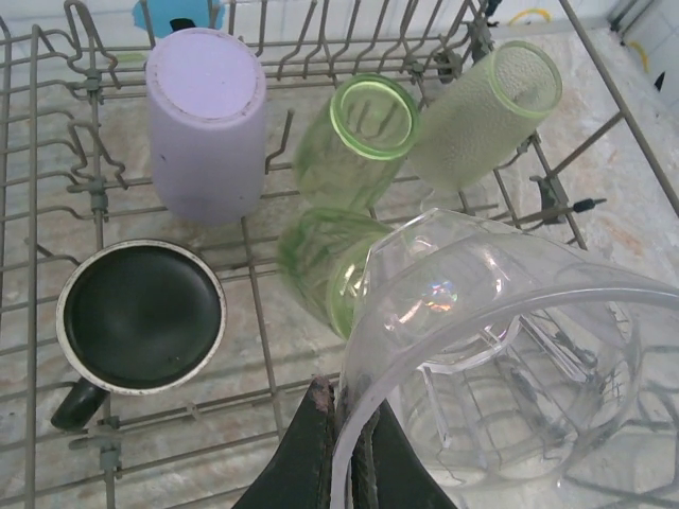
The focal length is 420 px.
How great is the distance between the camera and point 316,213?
0.972ft

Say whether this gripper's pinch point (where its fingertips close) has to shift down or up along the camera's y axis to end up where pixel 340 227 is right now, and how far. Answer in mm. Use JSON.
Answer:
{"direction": "up", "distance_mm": 50}

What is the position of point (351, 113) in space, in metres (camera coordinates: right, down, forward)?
(0.009, -0.095, 0.278)

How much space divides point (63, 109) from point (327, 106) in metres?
0.27

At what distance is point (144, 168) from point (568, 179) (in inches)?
17.38

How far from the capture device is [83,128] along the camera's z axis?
373 millimetres

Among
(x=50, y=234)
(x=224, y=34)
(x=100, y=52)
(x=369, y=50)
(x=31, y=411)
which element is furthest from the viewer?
(x=369, y=50)

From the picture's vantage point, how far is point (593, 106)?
517 millimetres

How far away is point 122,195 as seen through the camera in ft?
1.17

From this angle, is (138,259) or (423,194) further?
(423,194)

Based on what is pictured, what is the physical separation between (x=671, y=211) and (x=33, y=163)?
643 mm

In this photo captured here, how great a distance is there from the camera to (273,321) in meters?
0.34

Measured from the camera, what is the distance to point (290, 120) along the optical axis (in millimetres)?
397

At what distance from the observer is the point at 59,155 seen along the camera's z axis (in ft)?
1.19

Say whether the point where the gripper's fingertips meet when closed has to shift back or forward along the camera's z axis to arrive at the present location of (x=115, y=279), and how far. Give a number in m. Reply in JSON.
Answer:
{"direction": "forward", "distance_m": 0.109}

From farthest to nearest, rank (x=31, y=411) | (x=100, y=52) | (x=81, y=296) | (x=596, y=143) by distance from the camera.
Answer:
(x=596, y=143), (x=100, y=52), (x=31, y=411), (x=81, y=296)

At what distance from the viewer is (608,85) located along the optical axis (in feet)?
0.94

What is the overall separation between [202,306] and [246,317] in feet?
0.41

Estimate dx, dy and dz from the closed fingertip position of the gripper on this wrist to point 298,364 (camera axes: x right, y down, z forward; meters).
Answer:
(-0.033, 0.054, 0.240)

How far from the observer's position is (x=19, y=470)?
10.79 inches

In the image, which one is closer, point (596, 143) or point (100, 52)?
point (100, 52)

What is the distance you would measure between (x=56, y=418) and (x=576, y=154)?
0.39m

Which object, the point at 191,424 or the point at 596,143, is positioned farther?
the point at 596,143

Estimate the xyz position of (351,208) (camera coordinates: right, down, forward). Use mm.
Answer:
(11, -39, 334)

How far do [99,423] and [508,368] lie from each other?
0.861ft

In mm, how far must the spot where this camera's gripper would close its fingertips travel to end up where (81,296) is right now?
164

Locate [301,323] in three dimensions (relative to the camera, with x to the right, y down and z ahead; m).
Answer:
(-0.030, 0.056, 0.348)
